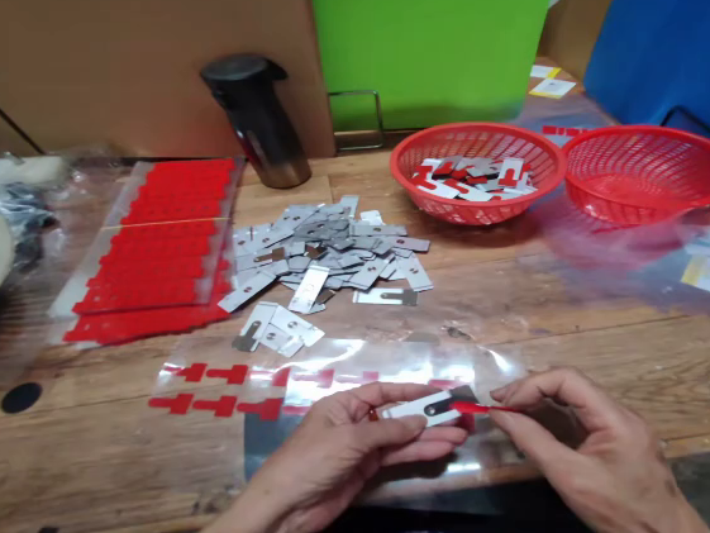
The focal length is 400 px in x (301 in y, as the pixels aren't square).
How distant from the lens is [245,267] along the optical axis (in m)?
0.445

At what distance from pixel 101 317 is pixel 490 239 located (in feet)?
1.392

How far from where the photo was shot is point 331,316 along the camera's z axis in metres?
0.395

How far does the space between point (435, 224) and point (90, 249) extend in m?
0.409

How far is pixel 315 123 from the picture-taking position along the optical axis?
515 millimetres

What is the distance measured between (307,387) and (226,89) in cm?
38.7

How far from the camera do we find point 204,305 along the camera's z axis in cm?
41.9

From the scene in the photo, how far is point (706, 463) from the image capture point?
840 mm

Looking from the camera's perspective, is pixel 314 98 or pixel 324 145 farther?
pixel 324 145

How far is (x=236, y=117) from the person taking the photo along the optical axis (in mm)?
429

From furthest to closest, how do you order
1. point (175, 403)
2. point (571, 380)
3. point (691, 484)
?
point (691, 484) > point (175, 403) > point (571, 380)

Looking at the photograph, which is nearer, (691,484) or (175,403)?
(175,403)

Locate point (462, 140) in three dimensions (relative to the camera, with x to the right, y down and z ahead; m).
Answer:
(0.137, -0.213, 0.489)

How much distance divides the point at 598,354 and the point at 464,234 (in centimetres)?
20.6

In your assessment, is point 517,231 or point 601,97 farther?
point 601,97

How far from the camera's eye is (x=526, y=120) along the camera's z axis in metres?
0.573

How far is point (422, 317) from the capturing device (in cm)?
38.0

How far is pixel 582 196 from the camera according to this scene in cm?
44.1

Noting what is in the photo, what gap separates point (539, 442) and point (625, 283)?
0.257 metres

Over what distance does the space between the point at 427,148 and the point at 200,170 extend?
31.8 cm

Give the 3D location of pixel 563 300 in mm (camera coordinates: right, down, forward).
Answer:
(204, 44, 374)

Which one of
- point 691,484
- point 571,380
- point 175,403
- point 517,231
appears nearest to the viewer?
point 571,380

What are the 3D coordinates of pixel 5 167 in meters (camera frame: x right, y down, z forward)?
(-0.490, -0.187, 0.593)
